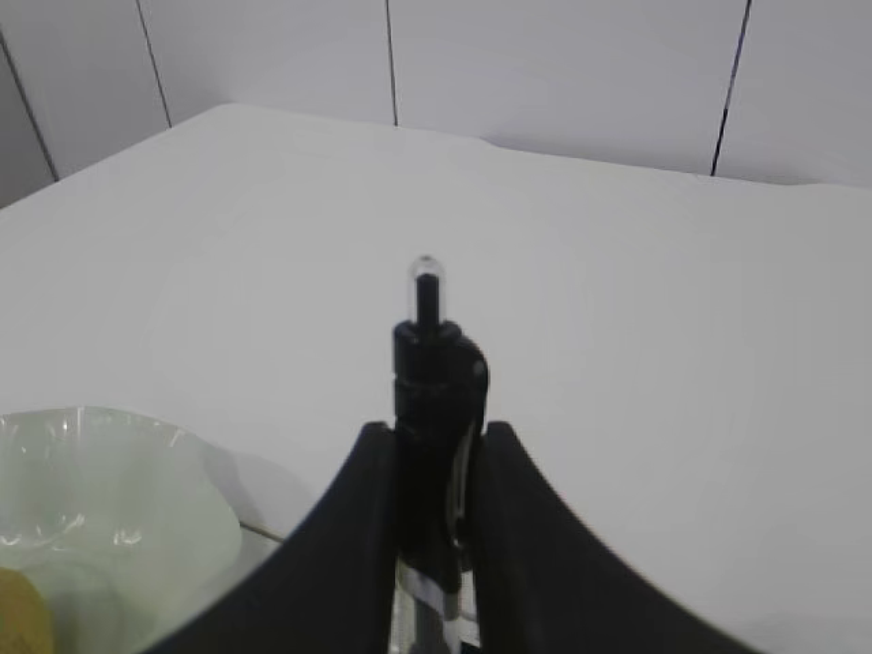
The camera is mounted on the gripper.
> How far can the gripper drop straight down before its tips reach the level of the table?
The tips are 22.4 cm up.
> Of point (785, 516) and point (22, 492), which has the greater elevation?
It's point (22, 492).
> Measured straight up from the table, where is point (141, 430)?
It's 5.1 cm up.
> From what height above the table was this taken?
It's 31.3 cm up.
